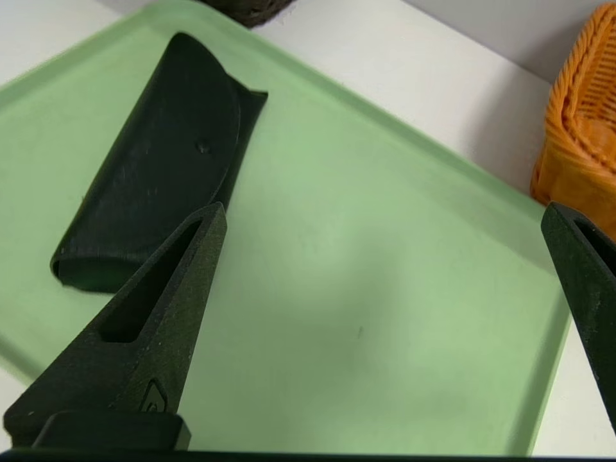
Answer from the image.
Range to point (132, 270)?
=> 21.6 cm
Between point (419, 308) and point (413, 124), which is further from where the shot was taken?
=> point (413, 124)
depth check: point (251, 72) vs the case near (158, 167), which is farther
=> point (251, 72)
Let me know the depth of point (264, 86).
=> 32.4 cm
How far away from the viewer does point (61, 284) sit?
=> 22.2 cm
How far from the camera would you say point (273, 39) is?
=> 35.8 cm
